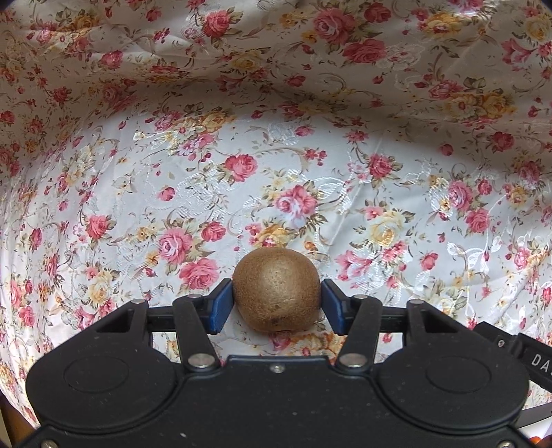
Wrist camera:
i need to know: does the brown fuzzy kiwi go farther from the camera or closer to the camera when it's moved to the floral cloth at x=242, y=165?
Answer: Farther.
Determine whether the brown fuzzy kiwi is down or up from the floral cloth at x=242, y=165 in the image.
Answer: Down.
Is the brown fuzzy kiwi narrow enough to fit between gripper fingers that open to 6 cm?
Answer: Yes.
